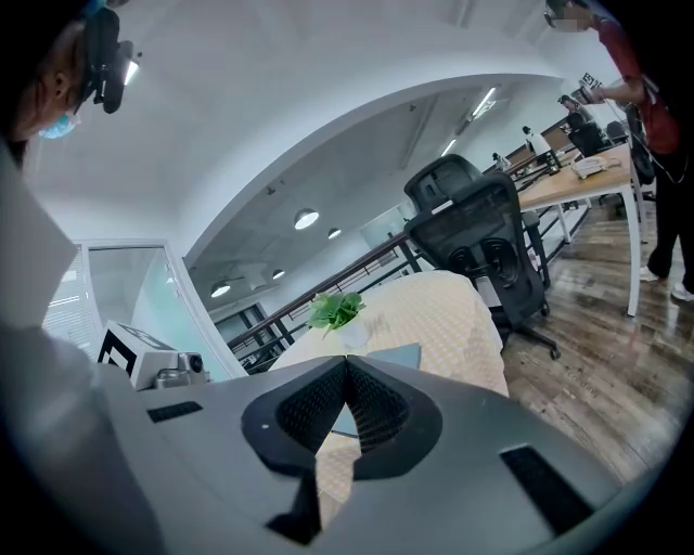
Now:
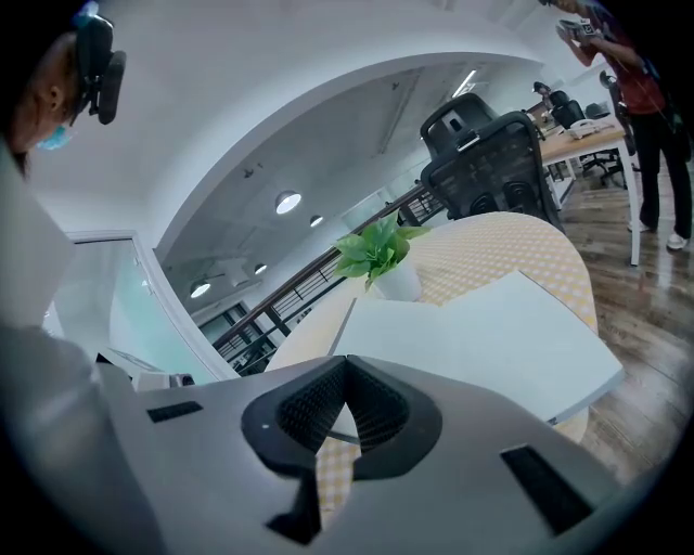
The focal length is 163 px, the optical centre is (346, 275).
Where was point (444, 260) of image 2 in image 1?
[395, 316]
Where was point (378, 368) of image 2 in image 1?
on the gripper
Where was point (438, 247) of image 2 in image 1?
[402, 300]
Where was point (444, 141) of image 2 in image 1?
[424, 200]
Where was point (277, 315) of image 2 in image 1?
[285, 327]
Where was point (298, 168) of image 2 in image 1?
[319, 184]
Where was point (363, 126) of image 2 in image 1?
[383, 144]
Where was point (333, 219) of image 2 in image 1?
[351, 232]
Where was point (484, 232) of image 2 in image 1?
[433, 297]
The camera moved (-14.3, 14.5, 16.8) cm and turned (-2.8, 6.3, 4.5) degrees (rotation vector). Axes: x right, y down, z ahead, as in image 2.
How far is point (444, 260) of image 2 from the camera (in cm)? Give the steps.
In image 1: (395, 316)
Lens distortion: too large to triangulate
Depth ≈ 40.4 cm
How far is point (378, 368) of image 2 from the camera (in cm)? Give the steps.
In image 1: it moves with the camera, so can't triangulate
Depth ≈ 8.8 cm
